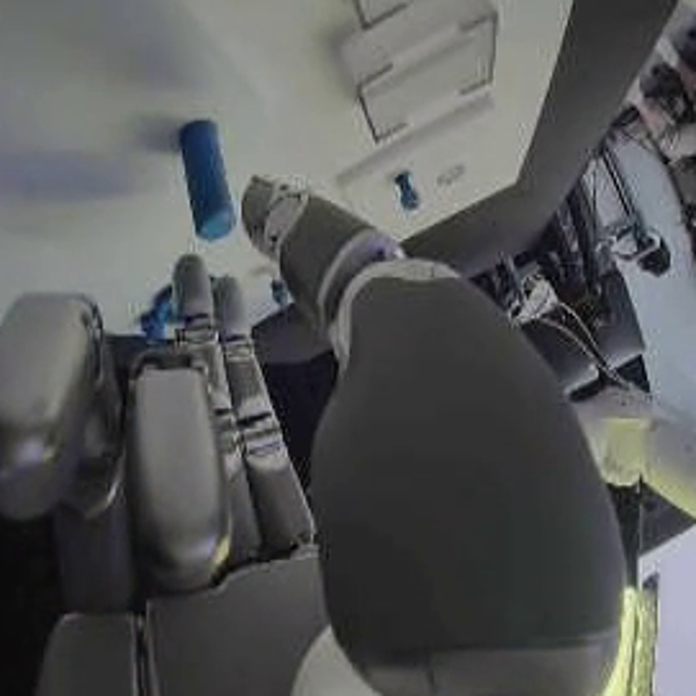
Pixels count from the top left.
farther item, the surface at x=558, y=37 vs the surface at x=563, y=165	surface at x=563, y=165
